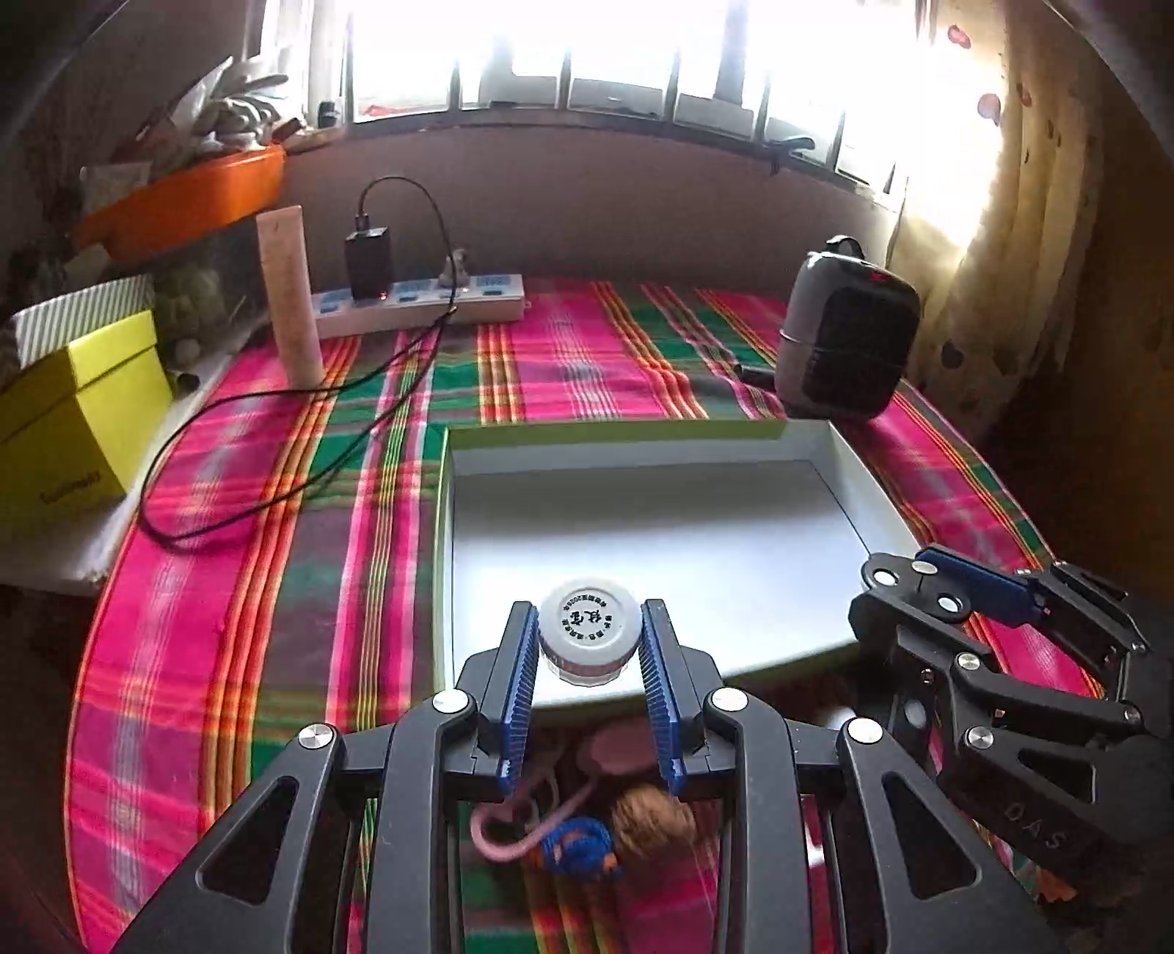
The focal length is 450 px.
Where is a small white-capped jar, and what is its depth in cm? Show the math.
Location: (589, 637)
Edge pixels: (539, 637), (642, 627)
Size in pixels = √((642 - 539)² + (637 - 627)²) = 103 px
Physical size ≈ 2.6 cm
Distance from the camera = focal length · physical size / size in pixels = 450 · 2.6 / 103 = 11.4 cm
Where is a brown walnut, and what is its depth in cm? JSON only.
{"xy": [654, 815], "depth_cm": 11.6}
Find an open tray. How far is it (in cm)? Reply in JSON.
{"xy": [661, 536], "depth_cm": 23.0}
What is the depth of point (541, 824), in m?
0.12
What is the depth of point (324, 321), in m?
0.35
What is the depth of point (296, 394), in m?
0.29
